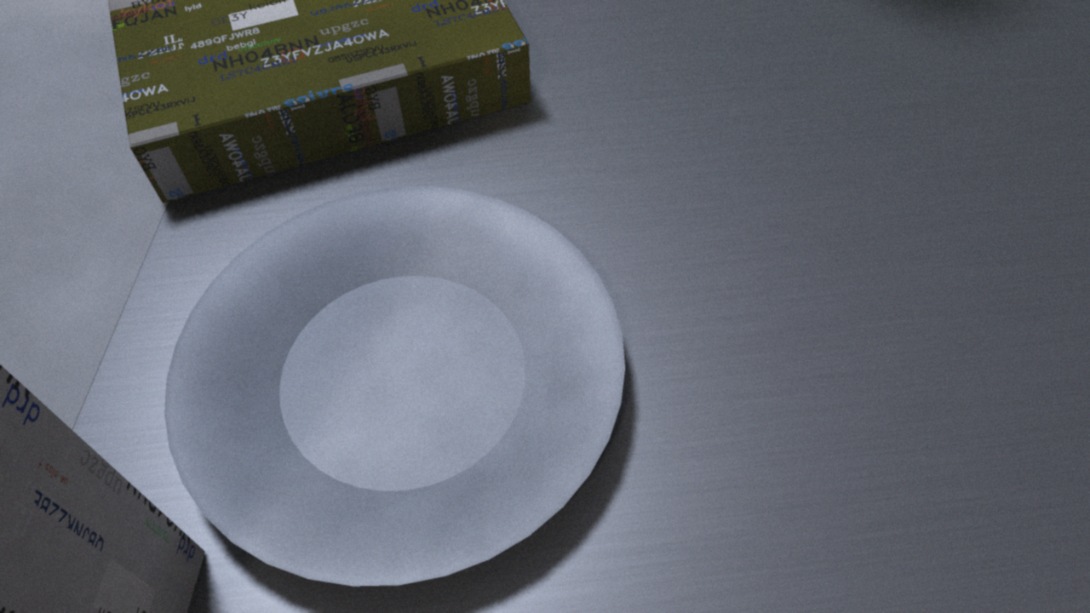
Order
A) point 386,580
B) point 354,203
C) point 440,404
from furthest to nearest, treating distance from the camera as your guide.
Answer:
point 354,203
point 440,404
point 386,580

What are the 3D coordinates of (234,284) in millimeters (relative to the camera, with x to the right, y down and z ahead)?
(-107, -7, 289)

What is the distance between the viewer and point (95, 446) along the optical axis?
27.3cm

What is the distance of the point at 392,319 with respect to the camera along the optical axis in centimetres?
29.4

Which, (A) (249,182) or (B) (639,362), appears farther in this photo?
(A) (249,182)

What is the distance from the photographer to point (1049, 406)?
27.7cm

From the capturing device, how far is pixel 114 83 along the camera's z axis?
370 millimetres

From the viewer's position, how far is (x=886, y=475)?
26.4 cm

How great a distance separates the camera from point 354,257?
303 millimetres

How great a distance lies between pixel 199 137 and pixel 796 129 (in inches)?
9.28

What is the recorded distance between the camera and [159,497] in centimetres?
26.3

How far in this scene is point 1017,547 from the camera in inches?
9.87

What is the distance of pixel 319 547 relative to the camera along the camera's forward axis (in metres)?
0.239

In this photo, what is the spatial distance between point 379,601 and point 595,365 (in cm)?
9.7

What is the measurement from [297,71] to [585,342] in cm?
15.7

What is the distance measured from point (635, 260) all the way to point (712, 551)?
0.110 metres

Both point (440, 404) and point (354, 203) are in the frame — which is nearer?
point (440, 404)

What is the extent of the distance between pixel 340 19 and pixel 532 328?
0.516 ft

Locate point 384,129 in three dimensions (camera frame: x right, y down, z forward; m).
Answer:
(-0.065, -0.072, 0.341)

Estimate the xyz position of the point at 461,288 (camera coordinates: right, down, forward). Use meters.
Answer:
(-0.030, -0.007, 0.301)

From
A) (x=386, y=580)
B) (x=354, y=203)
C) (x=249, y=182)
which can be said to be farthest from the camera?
(x=249, y=182)

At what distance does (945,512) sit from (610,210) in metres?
0.156
